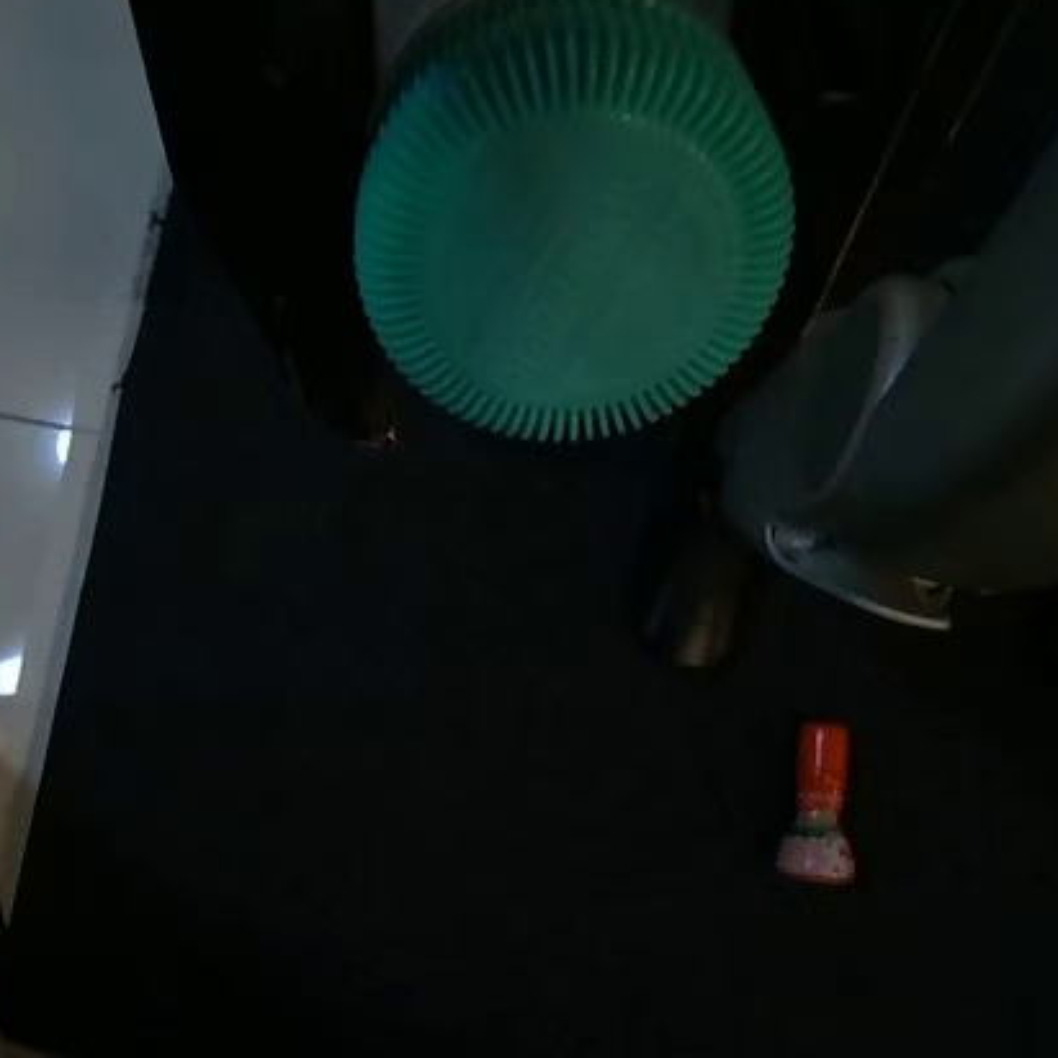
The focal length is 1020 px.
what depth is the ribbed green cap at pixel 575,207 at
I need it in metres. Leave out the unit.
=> 0.066
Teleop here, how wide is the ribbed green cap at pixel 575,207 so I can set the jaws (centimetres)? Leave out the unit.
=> 3.0
